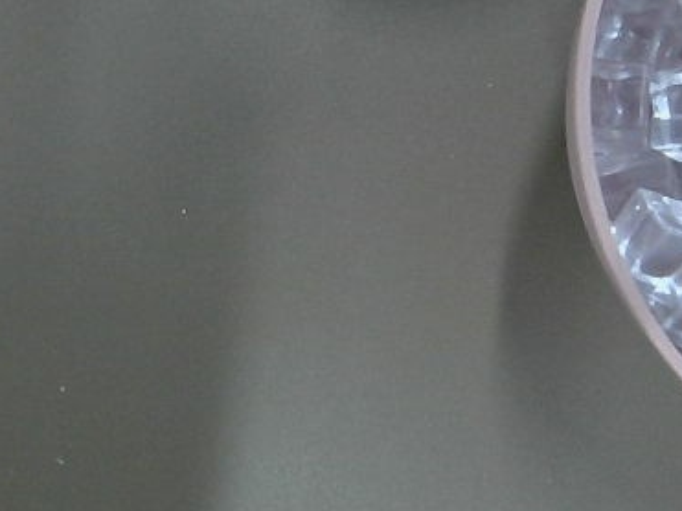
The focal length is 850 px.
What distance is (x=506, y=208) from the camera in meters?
0.300

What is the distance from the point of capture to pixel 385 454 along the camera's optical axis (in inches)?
12.01

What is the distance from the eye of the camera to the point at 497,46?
0.296 metres

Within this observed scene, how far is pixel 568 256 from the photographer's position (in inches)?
11.84

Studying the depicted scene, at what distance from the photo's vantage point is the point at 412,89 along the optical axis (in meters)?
0.297

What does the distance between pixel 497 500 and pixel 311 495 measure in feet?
0.214

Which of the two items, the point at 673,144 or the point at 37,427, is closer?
the point at 673,144

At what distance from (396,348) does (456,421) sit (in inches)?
1.31

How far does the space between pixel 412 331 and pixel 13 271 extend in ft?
0.466

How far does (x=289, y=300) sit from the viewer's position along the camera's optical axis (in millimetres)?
302

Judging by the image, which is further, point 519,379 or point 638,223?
point 519,379

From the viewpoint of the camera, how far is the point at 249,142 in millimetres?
298

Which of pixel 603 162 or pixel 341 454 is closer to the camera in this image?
pixel 603 162

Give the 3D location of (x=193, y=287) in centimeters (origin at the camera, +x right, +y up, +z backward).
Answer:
(-5.2, -1.1, -30.1)

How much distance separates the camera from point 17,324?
30.2 centimetres

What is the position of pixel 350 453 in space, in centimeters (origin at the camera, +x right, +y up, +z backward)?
(0.3, -6.9, -30.5)

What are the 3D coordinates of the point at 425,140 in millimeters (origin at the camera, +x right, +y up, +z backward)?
(30, 41, -298)

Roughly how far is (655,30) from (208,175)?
0.503ft

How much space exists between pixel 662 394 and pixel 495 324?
64 millimetres

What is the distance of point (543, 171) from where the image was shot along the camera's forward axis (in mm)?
299

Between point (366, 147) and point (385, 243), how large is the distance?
0.034 m
